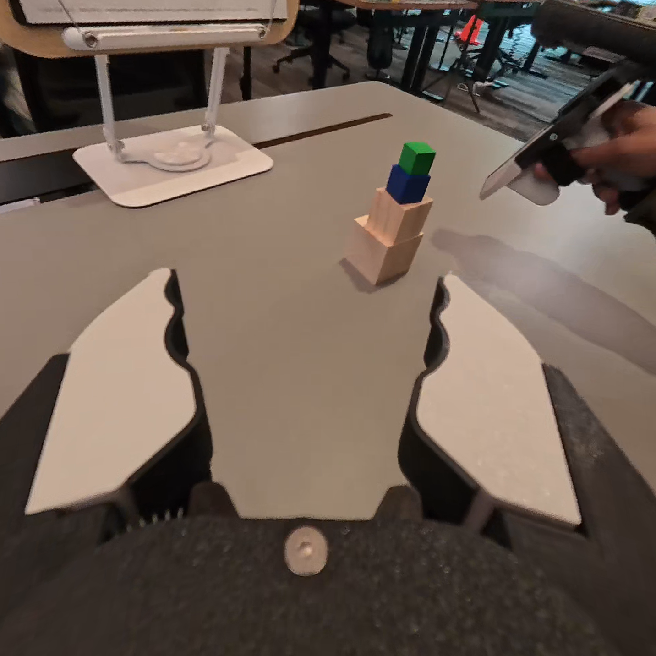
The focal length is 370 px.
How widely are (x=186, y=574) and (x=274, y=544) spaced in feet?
0.037

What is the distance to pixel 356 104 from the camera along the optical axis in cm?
72.9

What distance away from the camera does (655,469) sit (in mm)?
300

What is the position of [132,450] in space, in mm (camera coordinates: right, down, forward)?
(-35, 21, 66)

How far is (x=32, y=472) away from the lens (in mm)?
61

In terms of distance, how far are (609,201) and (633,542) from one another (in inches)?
16.21

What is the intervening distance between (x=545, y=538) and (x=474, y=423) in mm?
21

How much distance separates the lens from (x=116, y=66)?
0.926 m

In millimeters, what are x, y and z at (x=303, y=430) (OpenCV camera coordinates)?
(-19, 72, 271)

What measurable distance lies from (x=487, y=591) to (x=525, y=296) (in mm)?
414

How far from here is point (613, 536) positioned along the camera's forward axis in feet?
0.199

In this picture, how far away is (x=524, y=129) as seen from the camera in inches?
114.81

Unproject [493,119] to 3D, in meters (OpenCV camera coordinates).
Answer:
(1.360, -1.742, 2.990)

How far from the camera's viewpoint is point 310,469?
0.256m

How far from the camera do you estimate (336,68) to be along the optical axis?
338.1 centimetres

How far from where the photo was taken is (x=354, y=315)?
1.149ft

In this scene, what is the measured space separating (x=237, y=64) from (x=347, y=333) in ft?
12.020
